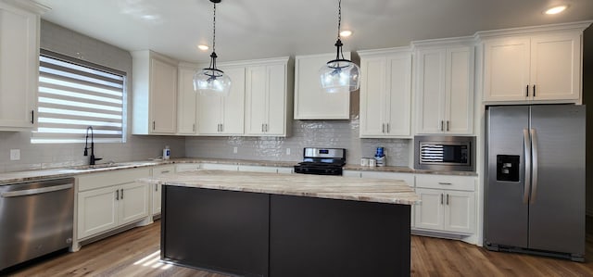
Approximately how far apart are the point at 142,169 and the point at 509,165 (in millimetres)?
4321

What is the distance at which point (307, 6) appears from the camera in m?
2.65

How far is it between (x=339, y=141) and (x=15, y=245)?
3.74 meters

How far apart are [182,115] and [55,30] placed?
6.19 feet

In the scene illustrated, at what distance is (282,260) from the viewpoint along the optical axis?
217 cm

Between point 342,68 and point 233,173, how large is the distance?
1.42m

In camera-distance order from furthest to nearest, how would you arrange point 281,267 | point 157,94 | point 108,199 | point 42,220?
point 157,94 > point 108,199 > point 42,220 > point 281,267

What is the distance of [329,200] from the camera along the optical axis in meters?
2.04

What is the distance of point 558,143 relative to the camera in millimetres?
2857

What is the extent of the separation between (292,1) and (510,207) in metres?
3.07

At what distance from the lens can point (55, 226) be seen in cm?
268

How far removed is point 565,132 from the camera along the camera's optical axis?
2.84m

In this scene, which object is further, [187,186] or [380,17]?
[380,17]

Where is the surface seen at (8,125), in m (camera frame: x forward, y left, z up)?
(2.54, 2.60, 0.12)

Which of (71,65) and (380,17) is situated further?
(71,65)

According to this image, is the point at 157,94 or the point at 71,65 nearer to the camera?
the point at 71,65

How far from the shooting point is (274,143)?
4.70 metres

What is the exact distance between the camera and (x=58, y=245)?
2717 mm

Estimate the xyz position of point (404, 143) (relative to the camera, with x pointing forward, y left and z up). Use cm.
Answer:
(406, -156, -7)

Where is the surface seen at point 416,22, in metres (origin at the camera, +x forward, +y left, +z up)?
(2.96, -1.27, 1.22)

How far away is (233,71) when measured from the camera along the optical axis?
14.9ft

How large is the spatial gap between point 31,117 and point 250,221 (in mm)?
2396

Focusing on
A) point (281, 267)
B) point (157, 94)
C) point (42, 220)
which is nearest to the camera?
point (281, 267)
